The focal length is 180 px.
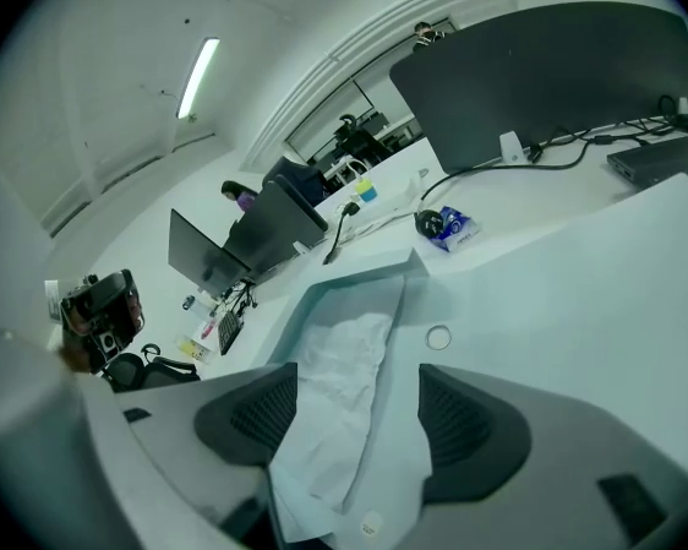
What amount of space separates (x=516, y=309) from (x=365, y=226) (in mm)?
363

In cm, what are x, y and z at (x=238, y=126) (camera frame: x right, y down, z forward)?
(-223.4, -303.8, 294.5)

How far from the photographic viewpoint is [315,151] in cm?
343.3

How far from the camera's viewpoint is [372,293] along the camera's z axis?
0.926 ft

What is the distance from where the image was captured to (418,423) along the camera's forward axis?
5.30 inches

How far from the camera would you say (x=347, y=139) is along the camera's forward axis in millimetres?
2069

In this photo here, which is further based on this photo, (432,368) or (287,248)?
(287,248)

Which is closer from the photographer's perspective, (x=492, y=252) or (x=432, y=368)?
(x=432, y=368)

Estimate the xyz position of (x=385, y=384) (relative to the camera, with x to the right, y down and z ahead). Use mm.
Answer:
(44, 120, 183)

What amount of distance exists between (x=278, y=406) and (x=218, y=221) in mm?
3702

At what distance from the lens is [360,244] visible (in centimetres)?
43.3

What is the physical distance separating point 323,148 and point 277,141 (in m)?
0.980

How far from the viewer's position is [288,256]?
74.2 cm

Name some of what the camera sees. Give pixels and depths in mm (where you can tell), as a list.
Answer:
- pale folder [342, 372]: 226 mm
- white desk [573, 288]

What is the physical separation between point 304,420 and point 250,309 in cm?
61.8

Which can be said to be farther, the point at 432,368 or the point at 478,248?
the point at 478,248

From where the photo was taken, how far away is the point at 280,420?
7.7 centimetres

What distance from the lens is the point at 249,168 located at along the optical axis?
3.515 m
